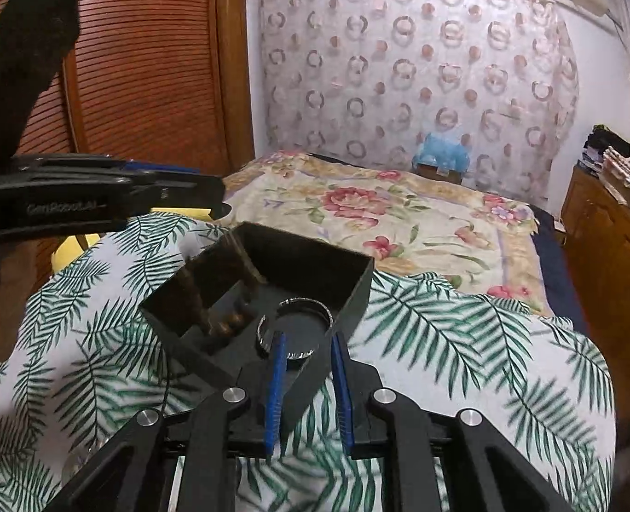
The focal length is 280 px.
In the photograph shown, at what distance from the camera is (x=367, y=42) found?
1.49 m

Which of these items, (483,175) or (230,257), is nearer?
(230,257)

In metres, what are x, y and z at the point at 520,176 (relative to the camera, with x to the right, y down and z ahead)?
(1.378, -0.552, 1.489)

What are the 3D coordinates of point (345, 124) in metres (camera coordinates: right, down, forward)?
(0.223, -0.956, 1.906)

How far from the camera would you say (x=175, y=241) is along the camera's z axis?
0.34 metres

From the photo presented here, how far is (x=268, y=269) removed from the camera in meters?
0.26

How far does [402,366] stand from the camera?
19.4 centimetres

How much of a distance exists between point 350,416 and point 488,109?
201.0cm

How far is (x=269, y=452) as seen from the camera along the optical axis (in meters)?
0.06

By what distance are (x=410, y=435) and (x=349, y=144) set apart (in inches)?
83.40

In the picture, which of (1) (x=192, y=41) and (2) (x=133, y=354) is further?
(1) (x=192, y=41)

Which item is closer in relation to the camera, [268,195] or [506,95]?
[268,195]

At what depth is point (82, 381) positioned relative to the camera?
0.17 m

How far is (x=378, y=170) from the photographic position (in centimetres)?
132.4

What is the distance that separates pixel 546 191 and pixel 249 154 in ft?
7.63

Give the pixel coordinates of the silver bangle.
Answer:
(296, 330)

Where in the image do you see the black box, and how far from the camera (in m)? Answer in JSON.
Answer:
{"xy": [310, 265], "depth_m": 0.235}

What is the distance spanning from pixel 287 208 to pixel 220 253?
0.80 m

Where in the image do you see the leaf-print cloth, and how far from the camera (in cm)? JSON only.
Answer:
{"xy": [471, 353], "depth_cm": 19.7}

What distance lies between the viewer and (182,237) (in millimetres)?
350
